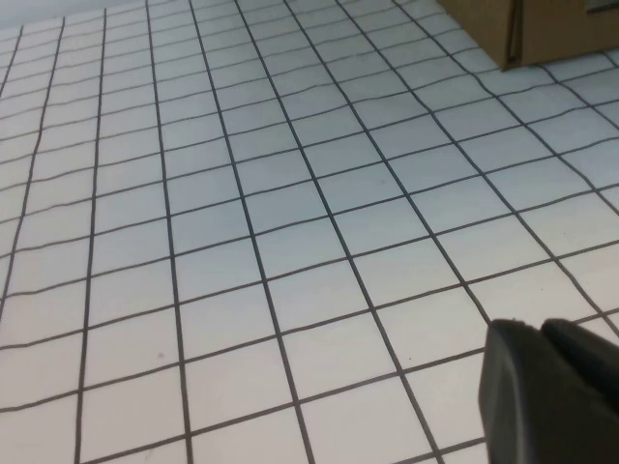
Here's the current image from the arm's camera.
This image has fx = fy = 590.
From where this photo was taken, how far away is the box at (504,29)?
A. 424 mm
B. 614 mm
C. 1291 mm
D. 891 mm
A. 424 mm
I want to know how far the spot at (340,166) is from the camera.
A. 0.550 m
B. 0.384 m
B. 0.384 m
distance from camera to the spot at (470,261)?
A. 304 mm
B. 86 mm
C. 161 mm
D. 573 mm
A. 304 mm
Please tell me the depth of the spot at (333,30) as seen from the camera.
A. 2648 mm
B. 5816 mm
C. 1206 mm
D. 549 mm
D. 549 mm
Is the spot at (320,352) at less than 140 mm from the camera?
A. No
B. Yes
A. No
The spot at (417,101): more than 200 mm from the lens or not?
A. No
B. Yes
B. Yes
